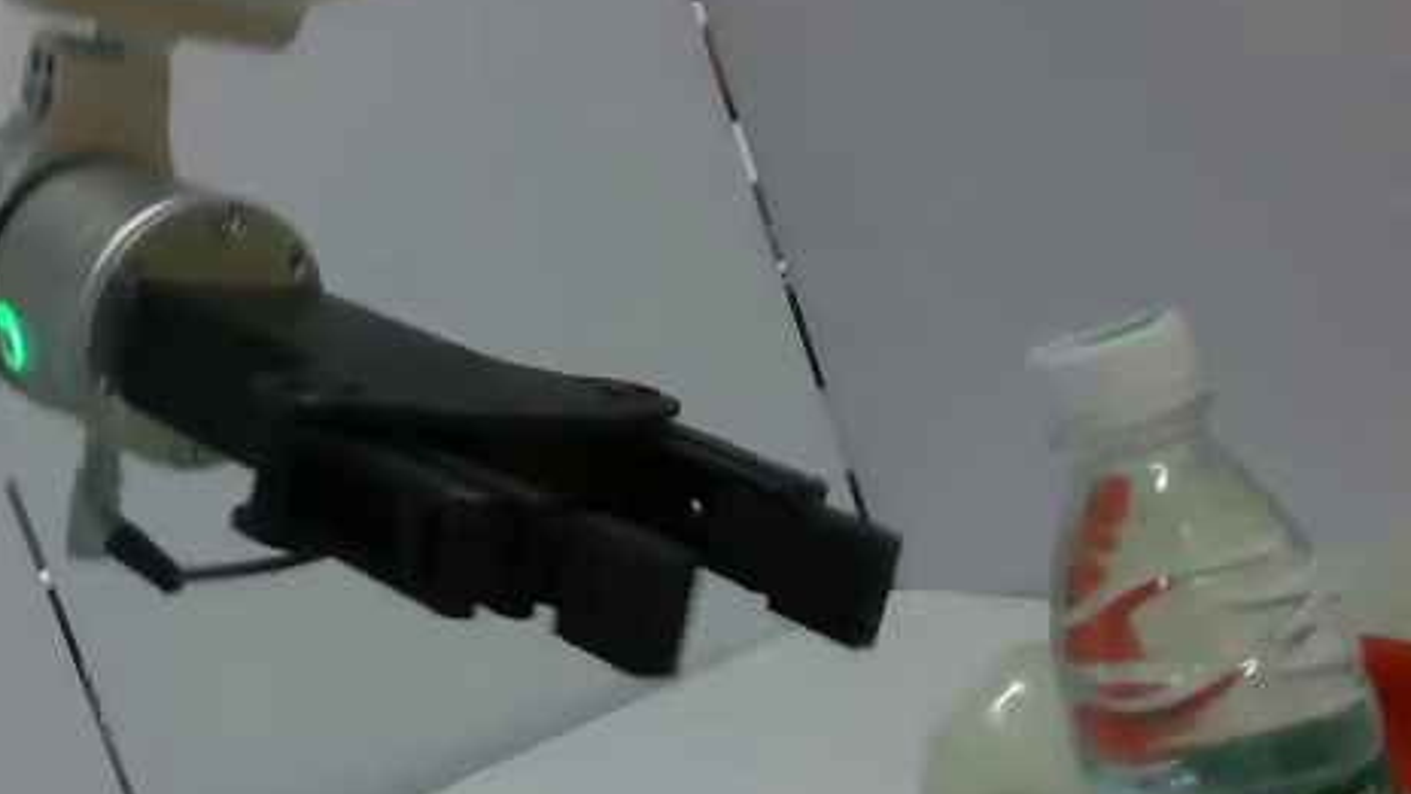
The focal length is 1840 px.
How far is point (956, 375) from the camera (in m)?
0.852
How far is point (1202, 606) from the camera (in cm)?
36.5
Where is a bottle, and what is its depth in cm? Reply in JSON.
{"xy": [1205, 643], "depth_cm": 36.5}
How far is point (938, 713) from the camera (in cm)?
74.7
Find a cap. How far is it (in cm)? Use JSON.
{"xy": [1123, 372], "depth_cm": 36.5}
